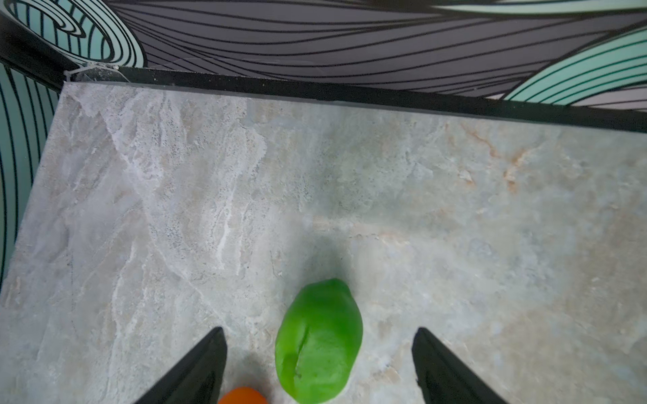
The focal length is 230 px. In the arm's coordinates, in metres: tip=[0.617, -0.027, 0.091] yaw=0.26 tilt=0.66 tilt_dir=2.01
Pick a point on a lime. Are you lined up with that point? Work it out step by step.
Lime: at (318, 344)
Where the gripper would land if lowered straight down: (325, 315)
Error right in the picture ≈ -0.004 m
Error up in the picture ≈ -0.014 m
Picture right, in the arm's axes = (cos(yaw), sin(yaw)) = (cos(0.26), sin(0.26)) = (0.966, 0.257)
Picture up, in the arm's axes = (-sin(yaw), cos(yaw)) = (-0.257, 0.966)
Move = error right × picture right + error up × picture up = -0.004 × (0.966, 0.257) + (-0.014) × (-0.257, 0.966) = (0.000, -0.015) m
Target = tip + move = (0.617, -0.027) + (0.000, -0.015) = (0.617, -0.042) m
Length of the move = √(0.000² + (-0.015)²) = 0.015 m
Lined up (within 0.02 m)? 0.015 < 0.02, so yes
